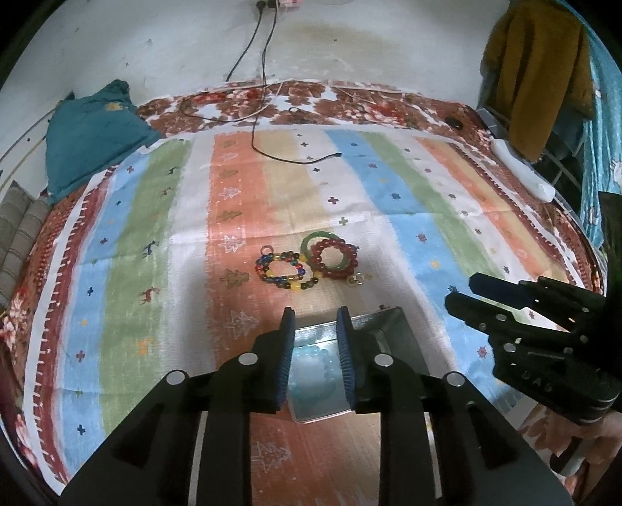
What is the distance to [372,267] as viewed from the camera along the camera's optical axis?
1.187 feet

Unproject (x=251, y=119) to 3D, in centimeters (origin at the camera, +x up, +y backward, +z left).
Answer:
(43.0, -64.4, 19.9)

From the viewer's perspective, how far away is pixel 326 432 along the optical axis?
211 millimetres

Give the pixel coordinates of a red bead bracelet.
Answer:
(334, 258)

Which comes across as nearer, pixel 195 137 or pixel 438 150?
pixel 195 137

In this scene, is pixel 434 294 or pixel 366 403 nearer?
pixel 366 403

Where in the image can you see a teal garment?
(93, 132)

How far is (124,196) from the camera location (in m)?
0.400

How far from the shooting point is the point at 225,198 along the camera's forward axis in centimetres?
41.7

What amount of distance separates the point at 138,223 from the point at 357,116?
2.516 feet

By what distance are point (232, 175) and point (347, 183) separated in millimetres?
243

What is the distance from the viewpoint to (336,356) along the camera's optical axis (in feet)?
0.882

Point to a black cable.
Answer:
[300, 162]

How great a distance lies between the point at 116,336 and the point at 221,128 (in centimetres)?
61.3

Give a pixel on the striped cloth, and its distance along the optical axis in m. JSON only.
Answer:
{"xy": [408, 217], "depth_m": 0.438}

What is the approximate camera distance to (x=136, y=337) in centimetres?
24.1

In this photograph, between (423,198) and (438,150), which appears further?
(438,150)

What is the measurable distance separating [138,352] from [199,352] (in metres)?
0.094

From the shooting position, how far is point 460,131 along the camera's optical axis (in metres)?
0.842

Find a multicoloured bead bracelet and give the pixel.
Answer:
(285, 272)

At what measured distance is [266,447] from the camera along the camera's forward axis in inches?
7.49

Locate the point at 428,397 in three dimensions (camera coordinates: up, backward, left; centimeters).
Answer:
(-4.7, -6.3, -3.8)

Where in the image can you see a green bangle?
[315, 238]
